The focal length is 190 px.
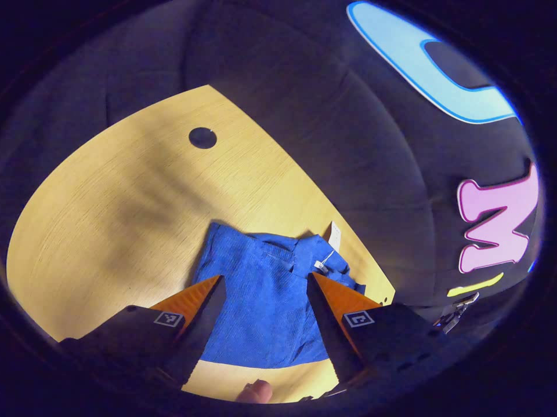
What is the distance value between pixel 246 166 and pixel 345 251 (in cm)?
38.3

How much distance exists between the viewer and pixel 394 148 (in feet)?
0.878

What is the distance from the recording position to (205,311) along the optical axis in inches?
3.43

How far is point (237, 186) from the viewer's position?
37.0cm

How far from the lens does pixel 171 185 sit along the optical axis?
0.955 feet

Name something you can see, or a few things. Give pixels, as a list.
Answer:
- garment (266,302)
- table (85,232)

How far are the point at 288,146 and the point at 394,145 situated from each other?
238mm

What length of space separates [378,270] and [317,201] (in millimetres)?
442

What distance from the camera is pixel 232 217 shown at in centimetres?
34.7

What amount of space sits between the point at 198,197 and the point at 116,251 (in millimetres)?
185

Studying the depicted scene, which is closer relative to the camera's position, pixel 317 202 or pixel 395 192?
pixel 395 192

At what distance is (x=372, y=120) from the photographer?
253 millimetres

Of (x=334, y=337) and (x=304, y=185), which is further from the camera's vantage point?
(x=304, y=185)

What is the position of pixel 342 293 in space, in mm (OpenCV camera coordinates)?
(44, 64, 107)

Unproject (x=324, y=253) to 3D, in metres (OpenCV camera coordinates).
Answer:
(0.110, 0.121, 0.422)

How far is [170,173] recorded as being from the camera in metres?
0.295

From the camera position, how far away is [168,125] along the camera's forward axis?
0.306 metres
